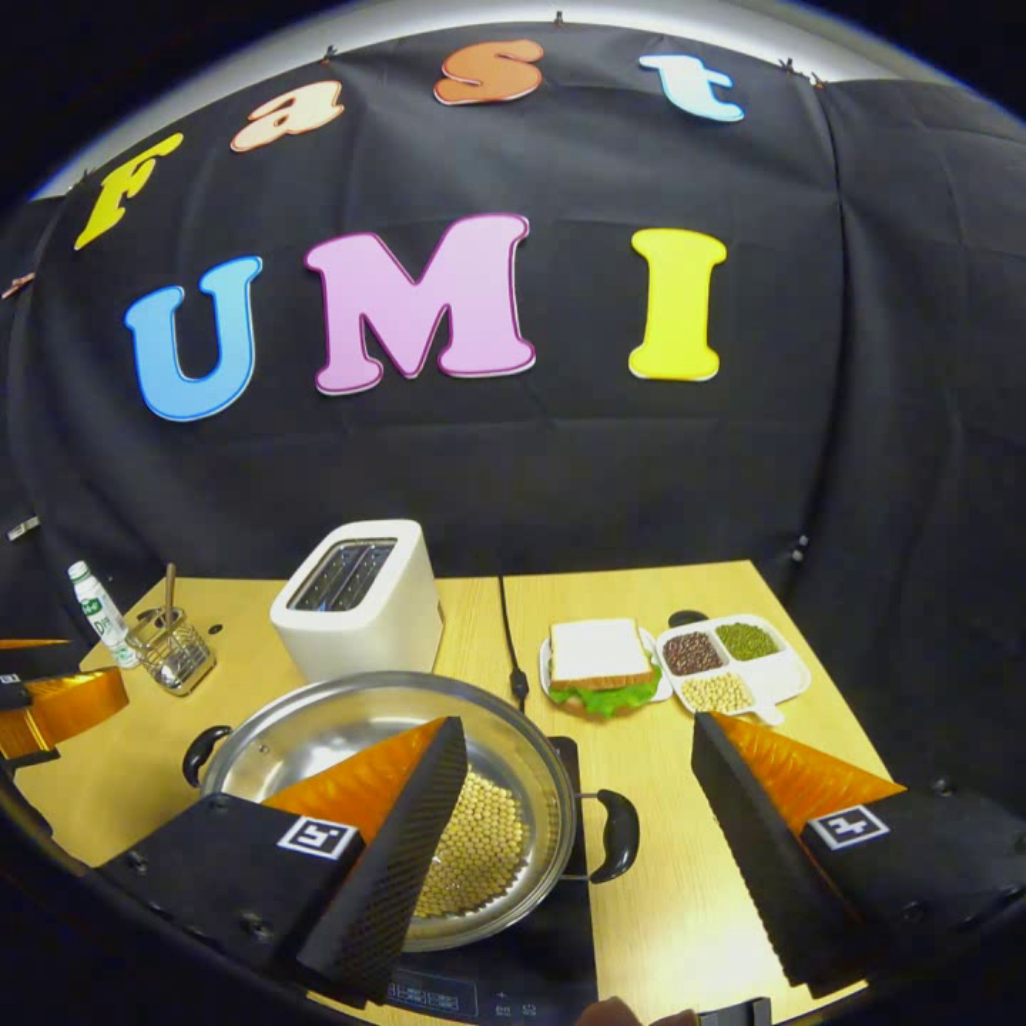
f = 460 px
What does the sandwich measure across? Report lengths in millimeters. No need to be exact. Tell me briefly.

Edge to edge, the sandwich spans 112 mm.

